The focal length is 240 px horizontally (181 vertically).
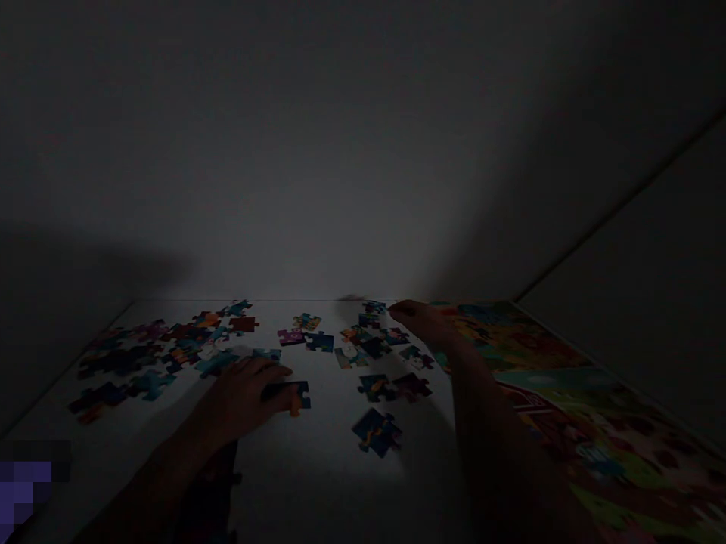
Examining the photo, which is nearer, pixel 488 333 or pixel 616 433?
pixel 616 433

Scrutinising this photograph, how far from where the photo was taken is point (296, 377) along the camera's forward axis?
34.0 cm

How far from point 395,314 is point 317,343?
15.5cm

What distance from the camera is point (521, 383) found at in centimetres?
44.2

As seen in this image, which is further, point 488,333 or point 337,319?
point 488,333

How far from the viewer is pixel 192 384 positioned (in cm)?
29.6

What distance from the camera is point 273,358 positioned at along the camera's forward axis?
0.366 meters

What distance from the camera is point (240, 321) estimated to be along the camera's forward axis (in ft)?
1.380

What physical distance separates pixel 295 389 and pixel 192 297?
1.073ft

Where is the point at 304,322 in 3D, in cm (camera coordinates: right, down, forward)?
(-12.0, 13.4, 45.6)

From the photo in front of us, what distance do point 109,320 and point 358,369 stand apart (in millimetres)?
460

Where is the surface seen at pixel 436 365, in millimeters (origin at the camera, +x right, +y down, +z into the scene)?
(120, 214, 430)

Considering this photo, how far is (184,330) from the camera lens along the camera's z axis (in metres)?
0.372

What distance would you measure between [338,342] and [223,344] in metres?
0.201

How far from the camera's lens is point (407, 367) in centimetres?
41.4

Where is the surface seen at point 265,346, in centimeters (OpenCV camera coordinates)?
(-17.0, 17.1, 38.2)

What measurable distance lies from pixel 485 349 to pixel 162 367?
1.831 feet

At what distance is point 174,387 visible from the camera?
28.7cm

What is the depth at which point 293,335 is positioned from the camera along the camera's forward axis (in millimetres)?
418

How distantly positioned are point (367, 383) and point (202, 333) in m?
0.301
